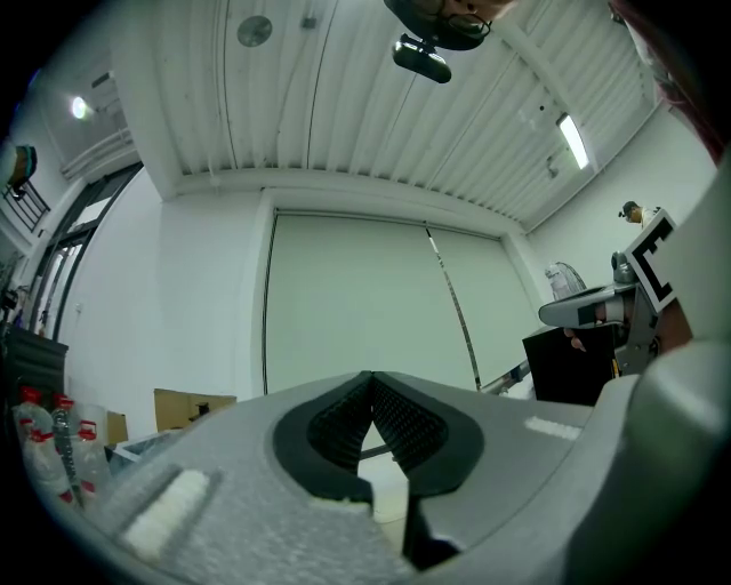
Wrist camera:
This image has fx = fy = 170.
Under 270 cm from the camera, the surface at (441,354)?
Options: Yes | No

Yes

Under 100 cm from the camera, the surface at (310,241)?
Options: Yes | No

No

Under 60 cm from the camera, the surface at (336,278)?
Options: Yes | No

No

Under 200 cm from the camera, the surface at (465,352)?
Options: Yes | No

Yes

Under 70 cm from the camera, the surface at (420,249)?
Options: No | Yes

No

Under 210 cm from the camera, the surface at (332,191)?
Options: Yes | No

Yes

